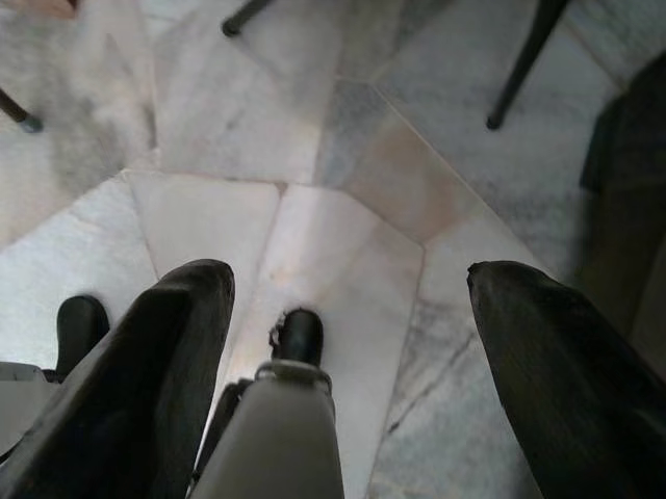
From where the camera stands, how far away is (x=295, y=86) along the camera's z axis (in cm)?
65.7

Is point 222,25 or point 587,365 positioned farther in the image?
point 222,25

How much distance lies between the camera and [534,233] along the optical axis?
0.66 metres

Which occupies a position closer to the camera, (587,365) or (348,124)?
(587,365)

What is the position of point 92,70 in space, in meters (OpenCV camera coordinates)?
(-0.368, -0.272, 0.649)

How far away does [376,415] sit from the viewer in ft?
2.12

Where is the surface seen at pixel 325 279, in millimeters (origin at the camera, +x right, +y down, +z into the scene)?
(-7, 53, 649)

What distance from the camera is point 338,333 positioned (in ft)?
2.12

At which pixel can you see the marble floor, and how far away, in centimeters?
[354,134], 65.7 centimeters

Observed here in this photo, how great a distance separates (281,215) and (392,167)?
18.9 cm

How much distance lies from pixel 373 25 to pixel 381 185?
256mm

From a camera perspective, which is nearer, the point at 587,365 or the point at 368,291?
the point at 587,365

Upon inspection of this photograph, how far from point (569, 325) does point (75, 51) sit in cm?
79.1

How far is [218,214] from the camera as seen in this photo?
0.65m

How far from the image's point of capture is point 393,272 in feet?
2.14

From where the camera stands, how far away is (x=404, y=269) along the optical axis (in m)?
0.65

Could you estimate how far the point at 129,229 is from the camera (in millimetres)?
644

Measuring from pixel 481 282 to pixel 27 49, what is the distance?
80.5 cm
